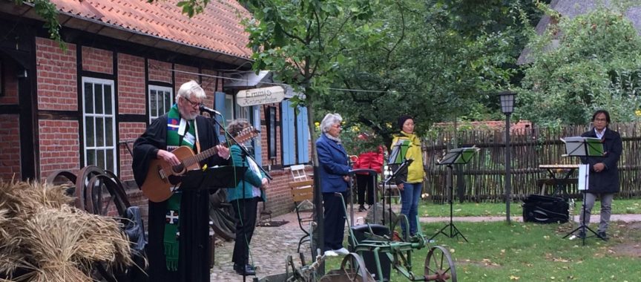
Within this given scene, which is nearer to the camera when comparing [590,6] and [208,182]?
[208,182]

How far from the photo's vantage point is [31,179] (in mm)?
8234

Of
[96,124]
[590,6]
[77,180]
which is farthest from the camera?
[590,6]

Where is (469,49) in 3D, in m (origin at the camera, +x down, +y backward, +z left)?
(-1.36, -11.72, -2.21)

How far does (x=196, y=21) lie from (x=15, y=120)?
196 inches

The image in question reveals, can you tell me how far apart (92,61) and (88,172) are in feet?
5.66

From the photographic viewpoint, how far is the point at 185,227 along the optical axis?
6004mm

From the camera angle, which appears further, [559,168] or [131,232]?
[559,168]

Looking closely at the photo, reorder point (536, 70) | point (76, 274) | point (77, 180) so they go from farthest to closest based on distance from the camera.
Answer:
point (536, 70)
point (77, 180)
point (76, 274)

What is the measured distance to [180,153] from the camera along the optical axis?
5828mm

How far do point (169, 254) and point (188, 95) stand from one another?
1237 mm

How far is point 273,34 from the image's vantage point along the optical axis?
6.82 m

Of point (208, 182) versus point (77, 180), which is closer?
point (208, 182)

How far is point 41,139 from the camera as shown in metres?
8.45

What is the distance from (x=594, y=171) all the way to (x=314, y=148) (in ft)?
16.0

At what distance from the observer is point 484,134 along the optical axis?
60.8 ft

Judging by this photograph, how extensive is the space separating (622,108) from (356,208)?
7.32 meters

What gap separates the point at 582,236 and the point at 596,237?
0.33 meters

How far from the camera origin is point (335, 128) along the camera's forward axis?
884cm

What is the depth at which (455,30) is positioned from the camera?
35.4 ft

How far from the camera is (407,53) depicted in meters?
11.6

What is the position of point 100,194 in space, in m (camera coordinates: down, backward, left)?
(0.56, -8.41, 2.34)

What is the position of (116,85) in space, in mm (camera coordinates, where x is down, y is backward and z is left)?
(-699, -10008, 2584)
